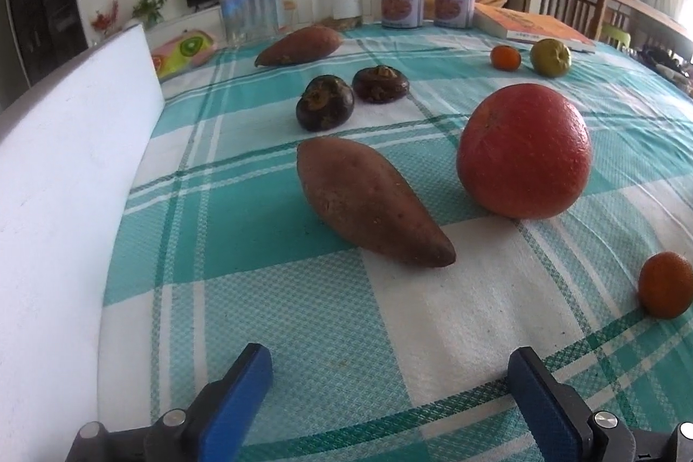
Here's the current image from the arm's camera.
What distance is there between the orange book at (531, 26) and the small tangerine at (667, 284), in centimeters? 50.1
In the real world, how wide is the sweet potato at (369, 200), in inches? 1.4
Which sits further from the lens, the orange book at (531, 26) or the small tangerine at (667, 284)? orange book
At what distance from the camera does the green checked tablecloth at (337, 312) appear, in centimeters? 12.9
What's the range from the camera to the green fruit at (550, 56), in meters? 0.282
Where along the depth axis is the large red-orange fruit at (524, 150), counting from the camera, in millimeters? 123
